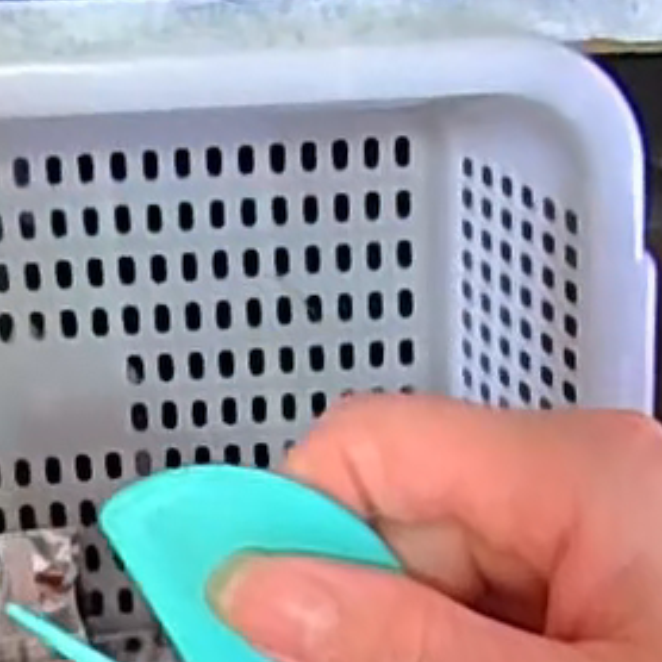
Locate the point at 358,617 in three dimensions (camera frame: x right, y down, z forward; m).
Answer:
(0.004, 0.045, 0.231)

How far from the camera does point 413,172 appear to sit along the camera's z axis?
0.488 meters

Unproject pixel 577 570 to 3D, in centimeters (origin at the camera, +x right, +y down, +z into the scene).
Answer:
(3.8, 3.7, 23.0)

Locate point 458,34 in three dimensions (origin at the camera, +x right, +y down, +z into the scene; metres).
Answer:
(0.033, -0.077, 0.381)

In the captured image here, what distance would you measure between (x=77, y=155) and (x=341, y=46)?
0.131 m

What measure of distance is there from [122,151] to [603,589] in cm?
29.1

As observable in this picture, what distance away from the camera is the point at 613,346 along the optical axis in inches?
16.22

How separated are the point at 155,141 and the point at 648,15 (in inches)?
6.66

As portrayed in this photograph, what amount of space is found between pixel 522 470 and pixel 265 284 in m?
0.272

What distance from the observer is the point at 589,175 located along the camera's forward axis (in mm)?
396

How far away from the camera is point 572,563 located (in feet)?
0.756

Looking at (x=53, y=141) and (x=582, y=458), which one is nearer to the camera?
(x=582, y=458)

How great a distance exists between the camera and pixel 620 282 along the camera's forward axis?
40.4 centimetres

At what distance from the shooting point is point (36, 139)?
1.555 feet

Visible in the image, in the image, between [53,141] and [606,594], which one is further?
[53,141]

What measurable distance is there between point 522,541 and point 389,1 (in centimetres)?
18.9

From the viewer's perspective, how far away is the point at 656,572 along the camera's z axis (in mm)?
225

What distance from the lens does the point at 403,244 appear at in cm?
49.8

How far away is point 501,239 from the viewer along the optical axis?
17.98 inches

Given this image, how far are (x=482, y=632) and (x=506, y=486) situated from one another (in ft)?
0.075
